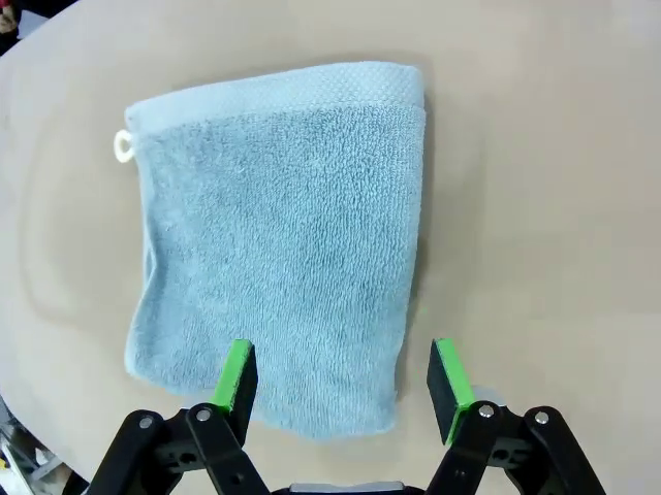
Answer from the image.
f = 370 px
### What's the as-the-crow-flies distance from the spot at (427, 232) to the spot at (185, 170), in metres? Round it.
0.13

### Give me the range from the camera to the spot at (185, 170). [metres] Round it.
0.19

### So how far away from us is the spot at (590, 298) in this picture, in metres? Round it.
0.15

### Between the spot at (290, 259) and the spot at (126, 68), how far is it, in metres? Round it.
0.19

